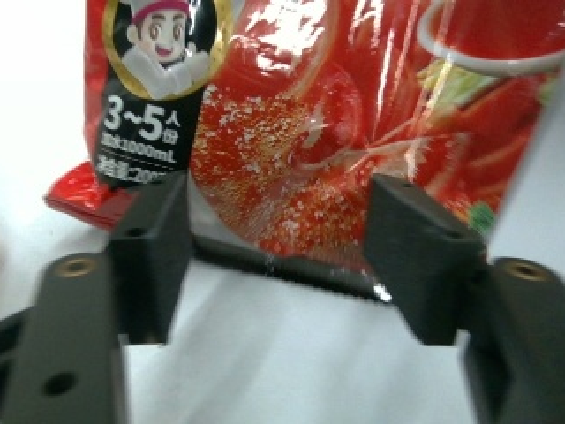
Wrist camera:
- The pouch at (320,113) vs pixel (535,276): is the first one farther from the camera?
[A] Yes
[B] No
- A
